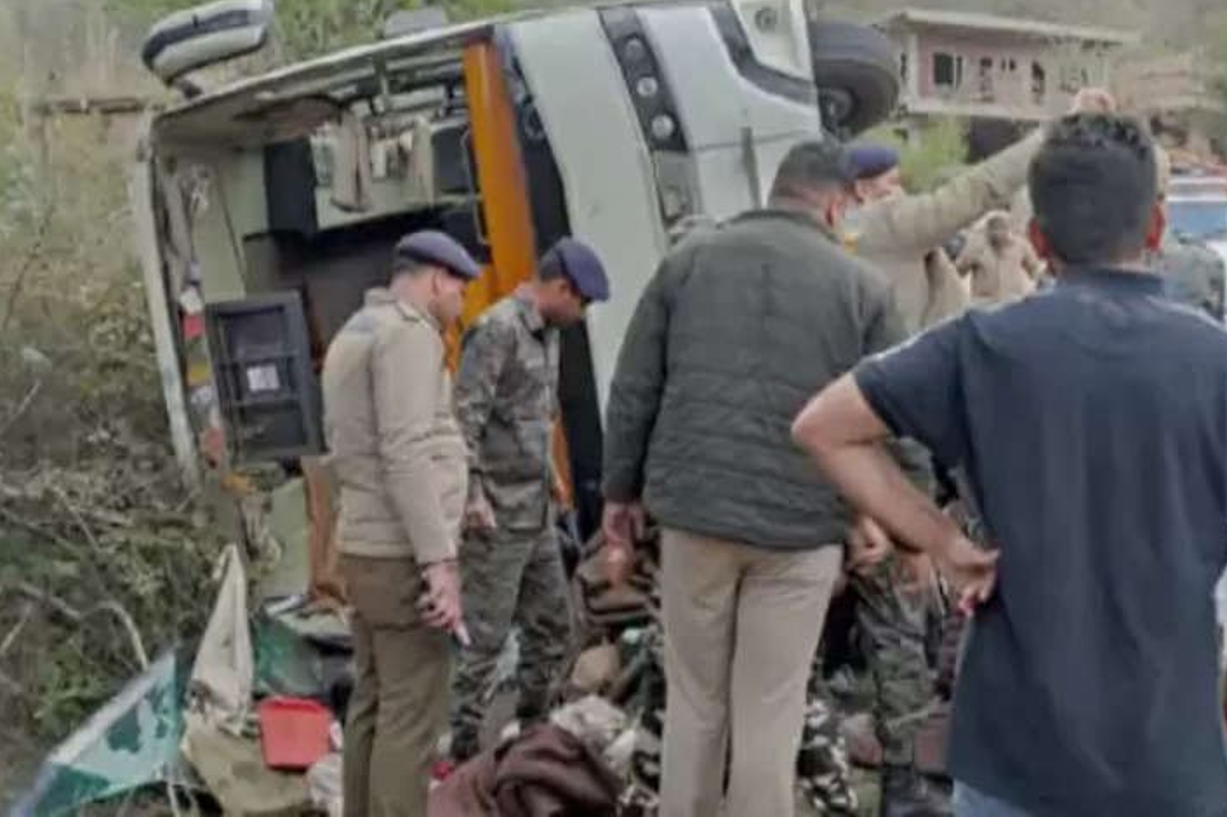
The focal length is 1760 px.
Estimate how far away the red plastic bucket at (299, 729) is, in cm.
511.3
